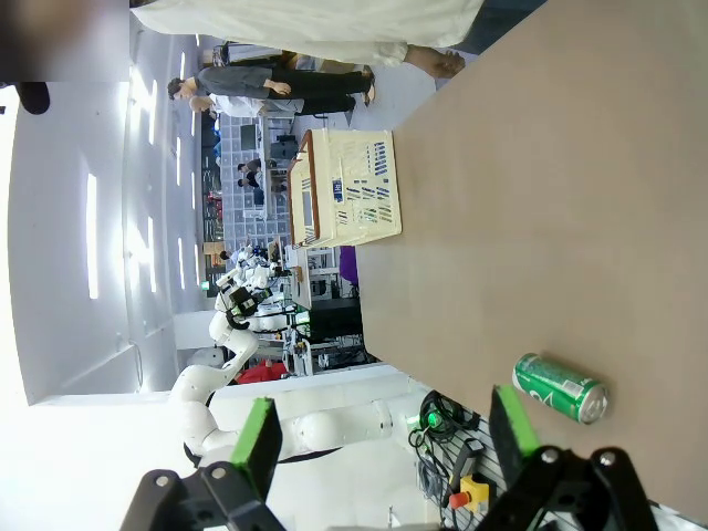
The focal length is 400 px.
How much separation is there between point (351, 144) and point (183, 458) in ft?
5.876

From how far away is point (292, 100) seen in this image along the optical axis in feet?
11.140

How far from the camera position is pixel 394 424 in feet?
3.443

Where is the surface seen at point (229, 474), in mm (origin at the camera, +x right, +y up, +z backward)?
(-33, -54, -95)

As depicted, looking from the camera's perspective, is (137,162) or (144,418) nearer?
(144,418)

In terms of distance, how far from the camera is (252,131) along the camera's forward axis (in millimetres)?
6157

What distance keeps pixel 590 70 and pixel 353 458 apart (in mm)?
2096

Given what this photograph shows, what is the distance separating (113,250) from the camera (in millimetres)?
3396

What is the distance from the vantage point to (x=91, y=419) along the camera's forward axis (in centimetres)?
167.7

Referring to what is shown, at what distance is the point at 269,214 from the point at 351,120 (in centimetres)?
255.1

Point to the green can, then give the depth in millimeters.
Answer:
(562, 388), 402 millimeters

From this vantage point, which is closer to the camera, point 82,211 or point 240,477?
point 240,477

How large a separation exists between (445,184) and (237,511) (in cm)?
69.2

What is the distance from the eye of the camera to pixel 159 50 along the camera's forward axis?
16.074ft

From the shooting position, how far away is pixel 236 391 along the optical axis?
202.3cm

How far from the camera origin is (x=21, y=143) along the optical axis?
1.677m

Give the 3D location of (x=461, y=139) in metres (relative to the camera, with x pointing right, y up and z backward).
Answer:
(0.189, 0.227, -0.638)

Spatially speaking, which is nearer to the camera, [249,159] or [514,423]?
[514,423]
